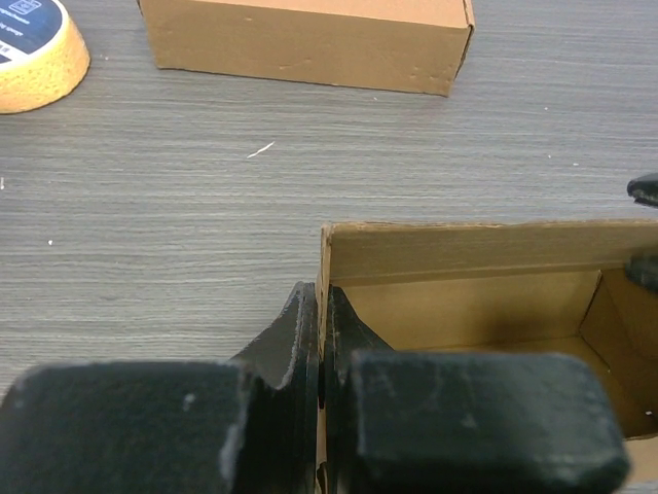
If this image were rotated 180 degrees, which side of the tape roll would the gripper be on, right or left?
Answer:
left
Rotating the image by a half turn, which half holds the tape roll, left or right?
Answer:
right
